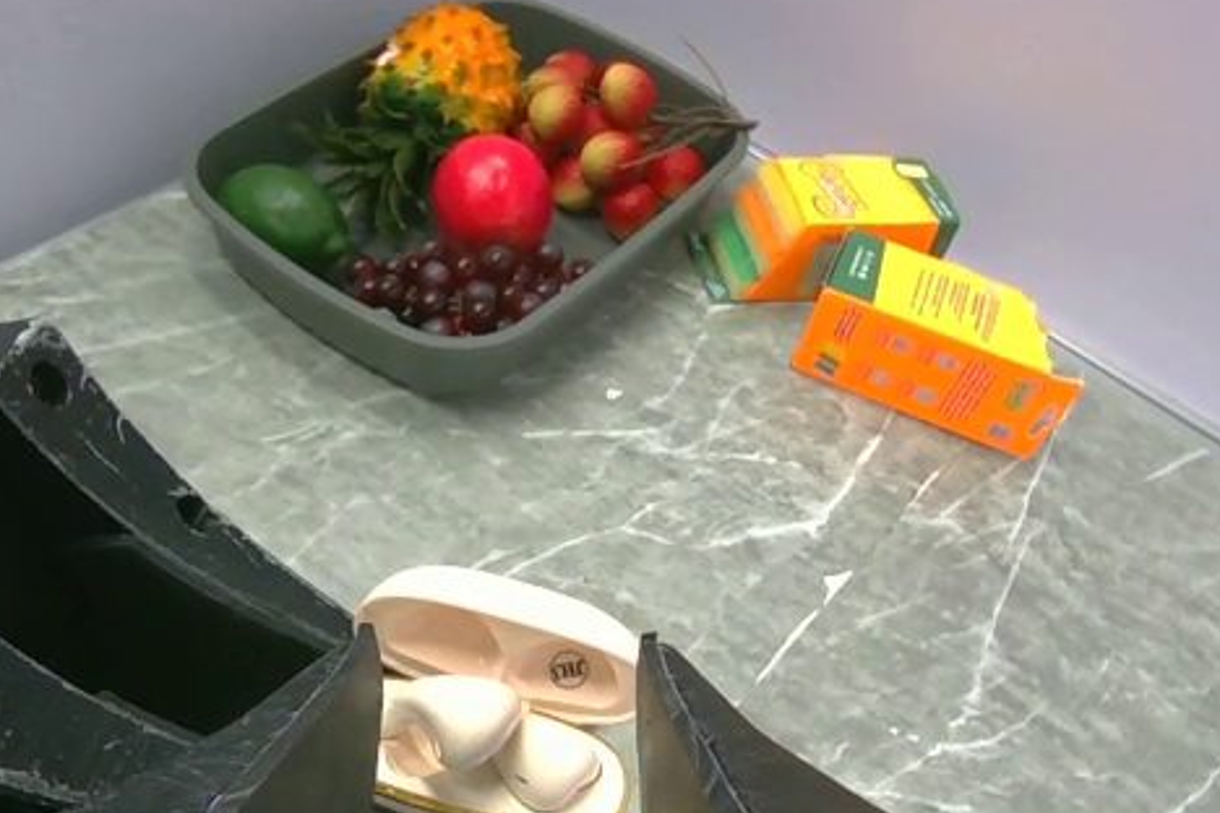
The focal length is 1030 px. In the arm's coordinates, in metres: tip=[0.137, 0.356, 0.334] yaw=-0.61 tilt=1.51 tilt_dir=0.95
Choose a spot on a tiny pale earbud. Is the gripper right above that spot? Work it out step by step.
Tiny pale earbud: at (444, 720)
Going straight down, the gripper lands at: (494, 728)
Error right in the picture ~ -0.008 m
Error up in the picture ~ 0.001 m
Picture right, in the arm's axes = (cos(yaw), sin(yaw)) = (cos(-0.61), sin(-0.61)) = (0.820, -0.573)
Picture up, in the arm's axes = (-sin(yaw), cos(yaw)) = (0.573, 0.820)
Move = error right * picture right + error up * picture up = -0.008 * (0.820, -0.573) + 0.001 * (0.573, 0.820) = (-0.006, 0.005) m
Goal = tip + move = (0.137, 0.356) + (-0.006, 0.005) = (0.131, 0.361) m
Length of the move = sqrt((-0.006)**2 + 0.005**2) = 0.008 m
Lined up (within 0.02 m)? 0.008 < 0.02, so yes
